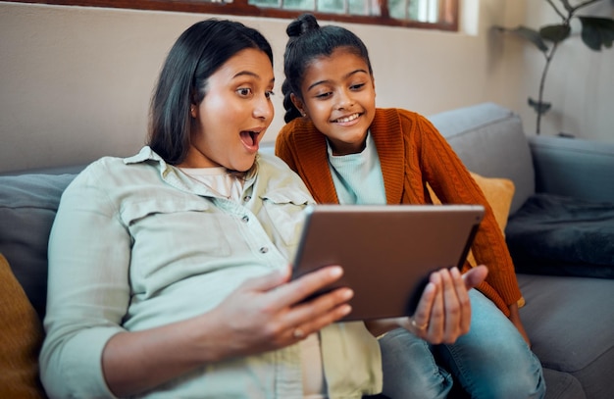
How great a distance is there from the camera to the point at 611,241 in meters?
2.02

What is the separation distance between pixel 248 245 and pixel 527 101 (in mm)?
3133

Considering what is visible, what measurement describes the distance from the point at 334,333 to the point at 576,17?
308 centimetres

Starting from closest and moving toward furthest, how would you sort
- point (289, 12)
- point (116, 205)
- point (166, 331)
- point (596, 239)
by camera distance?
point (166, 331)
point (116, 205)
point (596, 239)
point (289, 12)

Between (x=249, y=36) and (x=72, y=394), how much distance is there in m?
0.76

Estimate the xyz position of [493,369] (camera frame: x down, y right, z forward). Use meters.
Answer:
(0.35, 0.39, 1.35)

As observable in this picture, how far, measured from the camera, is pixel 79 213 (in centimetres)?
110

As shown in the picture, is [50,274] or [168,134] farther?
[168,134]

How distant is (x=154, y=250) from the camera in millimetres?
1099

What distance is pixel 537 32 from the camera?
3482 millimetres

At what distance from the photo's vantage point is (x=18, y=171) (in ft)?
4.91

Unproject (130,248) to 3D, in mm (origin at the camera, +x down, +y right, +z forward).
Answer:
(84, -303, 1126)

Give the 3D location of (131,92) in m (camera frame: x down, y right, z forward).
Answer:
(-0.29, -0.48, 1.79)

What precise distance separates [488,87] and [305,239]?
3.02 metres

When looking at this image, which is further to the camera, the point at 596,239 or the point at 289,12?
the point at 289,12

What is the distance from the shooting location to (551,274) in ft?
7.03

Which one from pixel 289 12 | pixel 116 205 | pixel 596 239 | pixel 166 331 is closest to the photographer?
pixel 166 331

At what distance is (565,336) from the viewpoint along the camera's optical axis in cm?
166

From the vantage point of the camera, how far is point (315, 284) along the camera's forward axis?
867 mm

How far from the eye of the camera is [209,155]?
1.34 m

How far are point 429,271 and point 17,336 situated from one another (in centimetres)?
65

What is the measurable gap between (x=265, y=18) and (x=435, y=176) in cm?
100

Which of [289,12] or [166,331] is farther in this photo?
[289,12]
